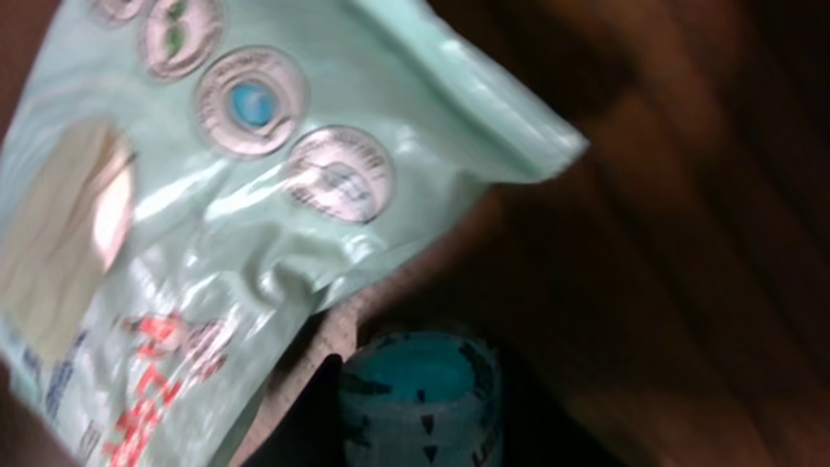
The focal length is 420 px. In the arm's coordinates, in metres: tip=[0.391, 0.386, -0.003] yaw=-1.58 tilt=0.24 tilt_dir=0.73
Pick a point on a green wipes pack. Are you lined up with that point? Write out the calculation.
Green wipes pack: at (257, 142)
Spot straight below the gripper: (410, 386)
Error right in the image ≈ -0.016 m
Error up in the image ≈ 0.054 m
Image right, in the arm's axes = (cos(yaw), sin(yaw)) = (cos(-1.58), sin(-1.58)) = (-0.009, -1.000)
Image up, in the arm's axes = (-sin(yaw), cos(yaw)) = (1.000, -0.009)
Move = error right × image right + error up × image up = -0.016 × (-0.009, -1.000) + 0.054 × (1.000, -0.009) = (0.054, 0.016) m
Target = tip + move = (0.391, 0.386) + (0.054, 0.016) = (0.445, 0.402) m
Distance to move = √(0.054² + 0.016²) = 0.056 m
Lined up (within 0.02 m)? 0.056 ≥ 0.02, so no
